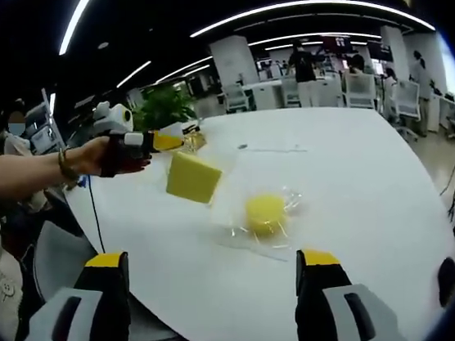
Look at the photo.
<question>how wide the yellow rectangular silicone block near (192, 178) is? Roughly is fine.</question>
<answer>It's about 8 cm across.</answer>
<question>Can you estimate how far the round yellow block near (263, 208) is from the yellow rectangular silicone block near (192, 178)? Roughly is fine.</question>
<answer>About 14 cm.</answer>
